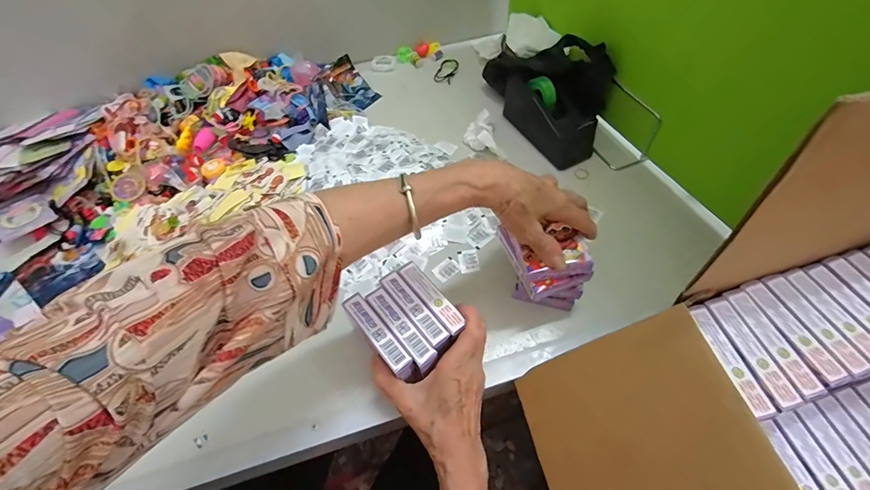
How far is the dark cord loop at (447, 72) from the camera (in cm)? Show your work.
Opposite edges: (453, 58), (440, 83)
Actual size ~ 5.1 cm
Apparent size = sqrt((453 - 440)**2 + (83 - 58)**2) = 28 px
Focal length ~ 380 px
Distance from the camera = focal length * actual size / apparent size = 380 * 5.1 / 28 = 69.2 cm
